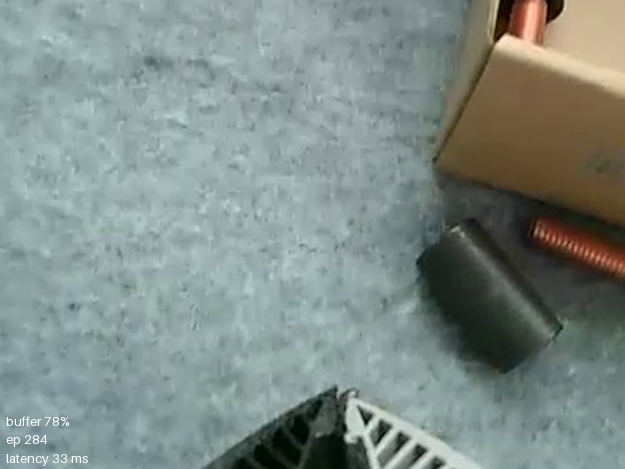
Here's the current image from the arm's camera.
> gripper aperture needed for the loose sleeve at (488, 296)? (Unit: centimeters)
2.0 cm
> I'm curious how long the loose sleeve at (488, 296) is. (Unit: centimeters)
3.4 cm
